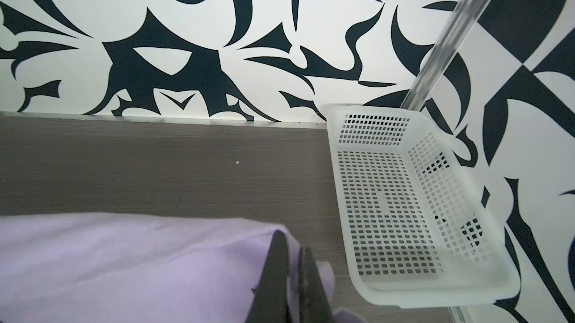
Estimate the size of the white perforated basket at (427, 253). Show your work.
True size: about 36.0 cm
Edge pixels: (407, 110), (438, 306)
Apparent size = sqrt((438 - 407)^2 + (306 - 110)^2) = 198 px
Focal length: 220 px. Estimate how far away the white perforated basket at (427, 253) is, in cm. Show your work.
Depth = focal length * true size / apparent size = 220 * 36.0 / 198 = 40.0 cm
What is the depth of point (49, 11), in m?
0.41
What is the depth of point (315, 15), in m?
0.44
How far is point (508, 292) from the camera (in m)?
0.32
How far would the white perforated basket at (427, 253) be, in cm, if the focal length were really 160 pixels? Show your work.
Depth = focal length * true size / apparent size = 160 * 36.0 / 198 = 29.1 cm
